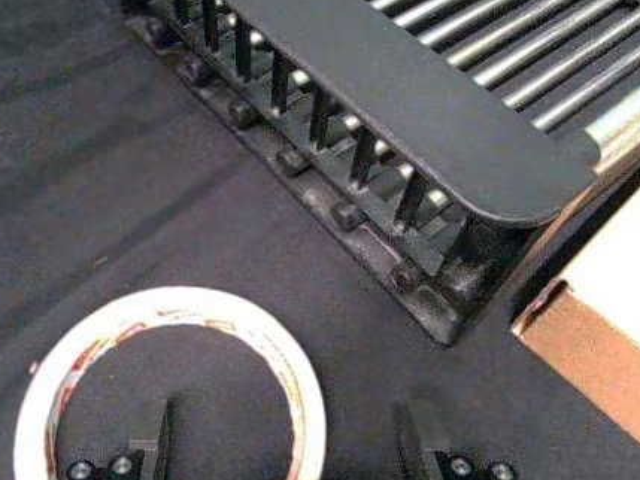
Which one is more in the foreground, the point at 97,82 or the white tape located at 61,382?
Answer: The white tape located at 61,382.
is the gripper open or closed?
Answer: it's open, with its two fingers spread apart.
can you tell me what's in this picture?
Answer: a white ring that looks like a roll of tape lies on a dark surface near two gripper fingers, with a black rack with metal rods and part of a cardboard box further off.
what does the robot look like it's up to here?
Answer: the gripper seems to be hovering over a ring-shaped roll, maybe to pick it up.
